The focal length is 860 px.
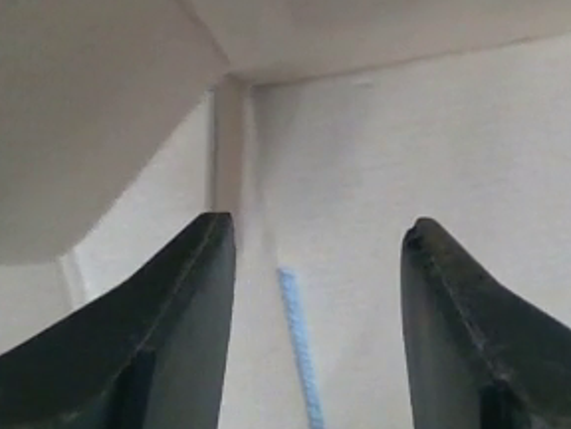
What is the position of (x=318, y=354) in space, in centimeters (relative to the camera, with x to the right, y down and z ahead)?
(1.1, 4.5, 28.3)

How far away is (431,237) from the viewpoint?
5.27 inches

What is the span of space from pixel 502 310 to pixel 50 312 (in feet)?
0.690

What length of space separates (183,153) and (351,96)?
5.5 centimetres

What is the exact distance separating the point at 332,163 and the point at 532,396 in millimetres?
197

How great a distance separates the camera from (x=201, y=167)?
0.267 m

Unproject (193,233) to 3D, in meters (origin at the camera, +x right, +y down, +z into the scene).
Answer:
(-0.014, 0.003, 0.136)

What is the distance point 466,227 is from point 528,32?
0.208 feet

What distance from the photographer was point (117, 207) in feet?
0.896

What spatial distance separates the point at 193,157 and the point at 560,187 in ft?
0.377

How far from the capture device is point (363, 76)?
0.259 meters

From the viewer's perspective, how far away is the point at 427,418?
0.114 meters

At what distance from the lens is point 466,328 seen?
3.68 inches

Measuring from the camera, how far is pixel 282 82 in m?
0.262

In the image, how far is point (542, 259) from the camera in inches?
10.70

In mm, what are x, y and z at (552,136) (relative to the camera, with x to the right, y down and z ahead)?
(83, -24, 261)

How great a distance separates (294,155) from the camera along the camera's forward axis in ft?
0.875
